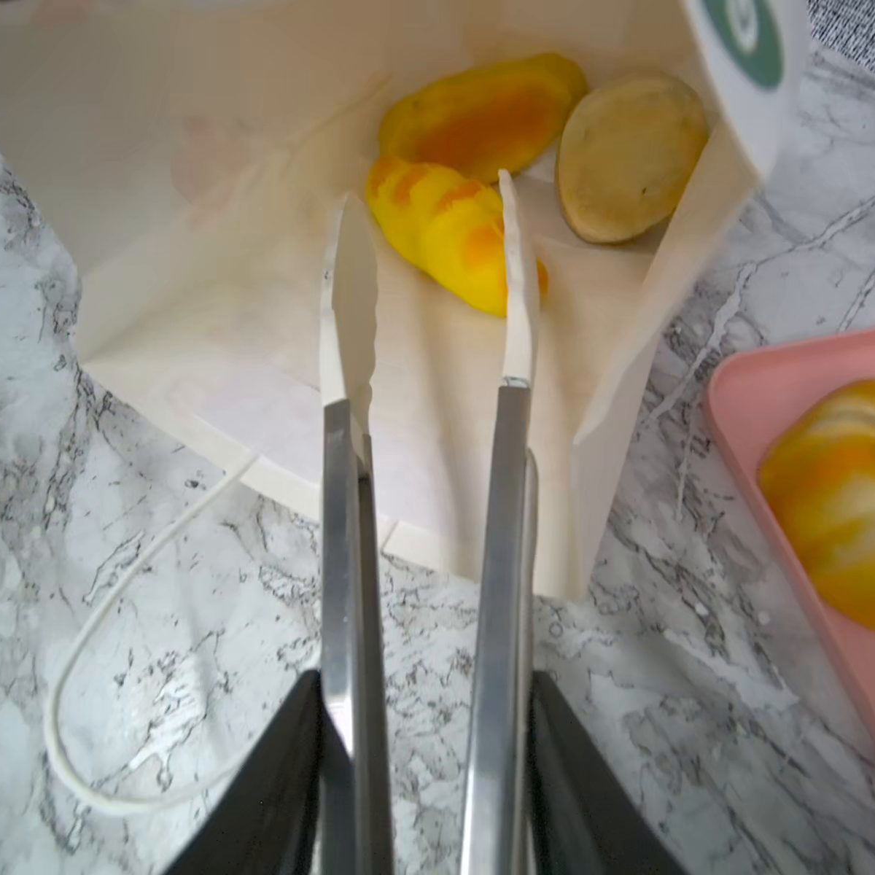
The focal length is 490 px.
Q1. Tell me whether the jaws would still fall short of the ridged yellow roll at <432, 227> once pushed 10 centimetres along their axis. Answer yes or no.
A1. Yes

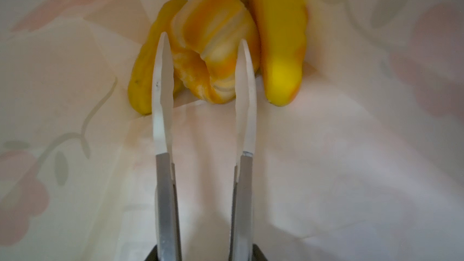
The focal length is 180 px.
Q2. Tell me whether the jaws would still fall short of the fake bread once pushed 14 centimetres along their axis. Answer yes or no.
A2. No

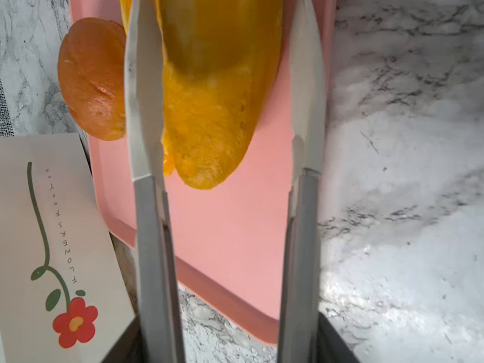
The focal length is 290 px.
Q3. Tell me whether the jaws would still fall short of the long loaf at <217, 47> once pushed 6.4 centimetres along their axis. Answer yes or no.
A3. Yes

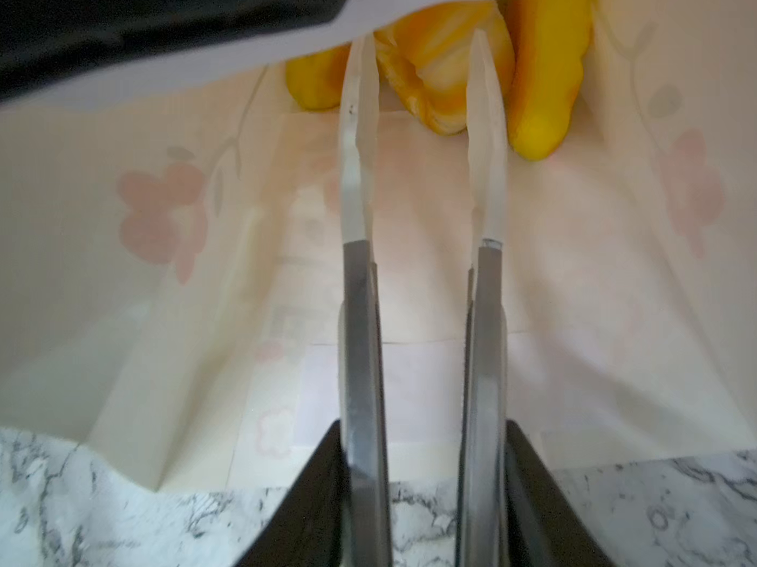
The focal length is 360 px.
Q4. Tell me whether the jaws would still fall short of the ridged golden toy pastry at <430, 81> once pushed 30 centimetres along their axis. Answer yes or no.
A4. No

